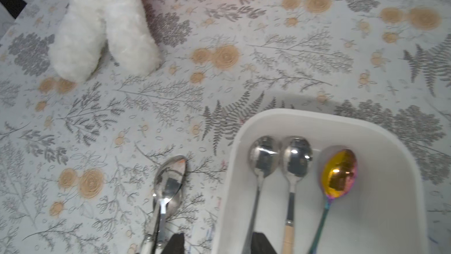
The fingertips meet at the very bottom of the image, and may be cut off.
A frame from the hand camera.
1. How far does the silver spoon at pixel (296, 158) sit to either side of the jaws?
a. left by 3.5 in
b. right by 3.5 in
b
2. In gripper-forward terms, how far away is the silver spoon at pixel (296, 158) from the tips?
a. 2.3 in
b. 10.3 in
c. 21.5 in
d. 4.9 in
d
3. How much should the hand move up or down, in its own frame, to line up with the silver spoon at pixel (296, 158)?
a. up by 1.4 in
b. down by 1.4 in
b
